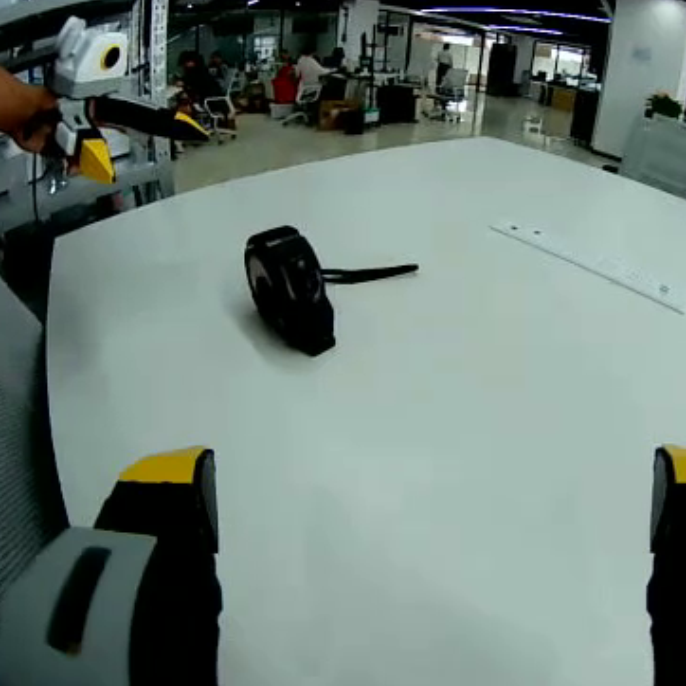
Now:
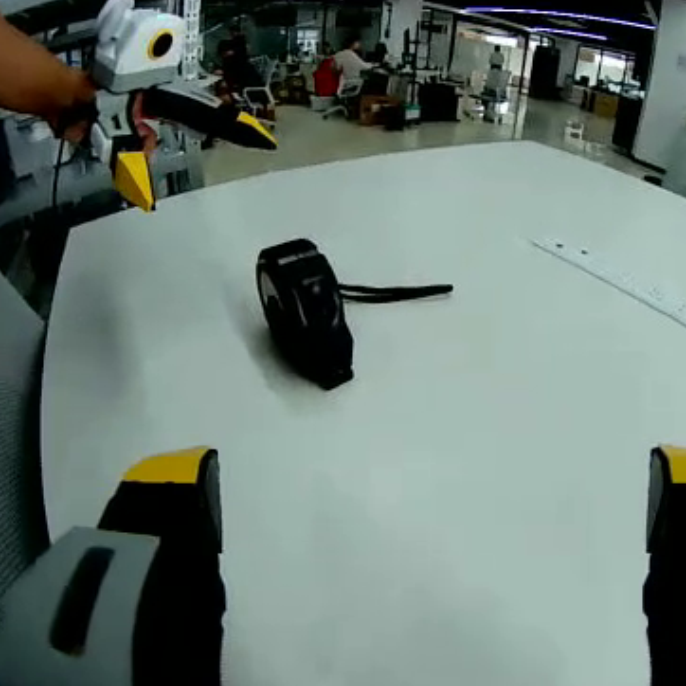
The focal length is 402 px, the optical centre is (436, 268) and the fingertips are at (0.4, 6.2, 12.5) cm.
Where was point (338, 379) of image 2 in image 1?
[323, 345]
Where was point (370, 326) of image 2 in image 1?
[348, 304]
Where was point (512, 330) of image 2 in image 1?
[478, 303]
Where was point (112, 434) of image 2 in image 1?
[118, 414]
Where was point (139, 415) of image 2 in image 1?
[142, 394]
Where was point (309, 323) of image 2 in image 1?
[296, 295]
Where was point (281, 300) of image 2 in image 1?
[270, 278]
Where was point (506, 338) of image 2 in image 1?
[473, 309]
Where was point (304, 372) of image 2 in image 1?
[291, 341]
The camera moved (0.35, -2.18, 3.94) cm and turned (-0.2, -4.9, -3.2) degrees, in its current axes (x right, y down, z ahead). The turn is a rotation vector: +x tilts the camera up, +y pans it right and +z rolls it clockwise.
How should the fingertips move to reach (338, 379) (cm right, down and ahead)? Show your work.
In image 1: (323, 345)
Lens distortion: small
With the camera's turn undone = (323, 345) rotated by (0.2, 4.9, 3.2) degrees = (355, 337)
Parallax in y = 337 − 379 = -42 px
Pixels from centre = 337 − 268 = 69 px
Depth = (focal length × move down − pixels from centre × move ahead) / parallax = (402 × (-2.18) − 69 × 3.94) / (-42) = (-876.36 − 271.86) / (-42) = -1148.22 / (-42) = 27.3 cm
Right of the camera ≈ -7.1 cm
Down from the camera ≈ 8.0 cm
From the fingertips = (right, down, depth) − fingertips = (-7.1, 8.0, 27.3) − (0.4, 6.2, 12.5) = (-7.5, 1.8, 14.8) cm
Between the fingers? no
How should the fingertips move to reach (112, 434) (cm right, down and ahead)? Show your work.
In image 1: (118, 414)
Lens distortion: too large to triangulate
Estimated depth ≈ 19.4 cm
Right of the camera ≈ -22.6 cm
Down from the camera ≈ 11.7 cm
From the fingertips = (right, down, depth) − fingertips = (-22.6, 11.7, 19.4) − (0.4, 6.2, 12.5) = (-23.0, 5.5, 6.9) cm
Between the fingers? no
